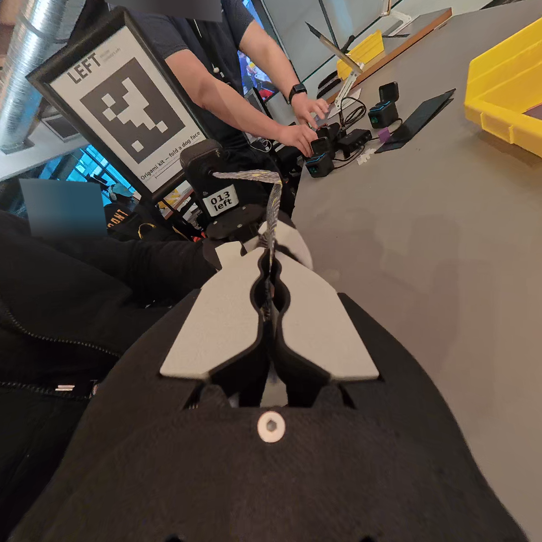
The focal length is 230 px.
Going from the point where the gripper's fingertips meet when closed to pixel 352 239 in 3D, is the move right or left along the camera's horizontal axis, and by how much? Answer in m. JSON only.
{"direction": "right", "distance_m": 0.138}

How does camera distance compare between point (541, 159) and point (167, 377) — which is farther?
point (541, 159)

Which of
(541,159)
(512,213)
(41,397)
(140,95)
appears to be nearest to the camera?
(41,397)

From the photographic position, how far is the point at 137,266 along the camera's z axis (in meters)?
0.44

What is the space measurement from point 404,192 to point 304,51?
498.2cm

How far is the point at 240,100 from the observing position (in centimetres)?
69.2

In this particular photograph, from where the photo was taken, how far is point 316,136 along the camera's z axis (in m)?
0.72

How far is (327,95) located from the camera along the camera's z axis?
156.9 cm

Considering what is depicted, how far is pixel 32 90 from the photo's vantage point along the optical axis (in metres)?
3.08

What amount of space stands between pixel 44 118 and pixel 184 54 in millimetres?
5793

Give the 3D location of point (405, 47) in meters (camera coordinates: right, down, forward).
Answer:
(0.730, -1.217, 1.237)

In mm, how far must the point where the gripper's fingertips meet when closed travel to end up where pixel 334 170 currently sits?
618

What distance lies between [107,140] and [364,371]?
2.279 ft

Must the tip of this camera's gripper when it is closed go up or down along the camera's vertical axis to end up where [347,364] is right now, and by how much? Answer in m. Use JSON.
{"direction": "down", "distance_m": 0.038}

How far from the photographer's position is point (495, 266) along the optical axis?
0.739 feet

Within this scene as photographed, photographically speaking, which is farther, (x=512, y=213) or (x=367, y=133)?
(x=367, y=133)

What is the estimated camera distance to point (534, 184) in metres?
0.26

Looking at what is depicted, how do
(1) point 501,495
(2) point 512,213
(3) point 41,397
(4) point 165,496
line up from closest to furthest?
(4) point 165,496
(1) point 501,495
(3) point 41,397
(2) point 512,213

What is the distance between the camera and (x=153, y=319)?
36.5 cm

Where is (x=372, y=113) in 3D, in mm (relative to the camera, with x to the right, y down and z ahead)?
(301, -467, 675)

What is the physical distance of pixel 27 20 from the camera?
2393 mm

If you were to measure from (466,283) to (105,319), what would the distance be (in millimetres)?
444

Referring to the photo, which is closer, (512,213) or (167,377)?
(167,377)

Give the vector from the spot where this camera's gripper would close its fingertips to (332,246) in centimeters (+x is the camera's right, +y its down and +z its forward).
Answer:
(10.9, -3.4, 26.3)

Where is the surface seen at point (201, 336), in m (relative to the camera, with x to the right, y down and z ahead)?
(-0.023, 0.021, 0.074)

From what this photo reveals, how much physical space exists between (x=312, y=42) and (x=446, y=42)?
4.08 meters

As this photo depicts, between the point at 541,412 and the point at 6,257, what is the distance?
1.693ft
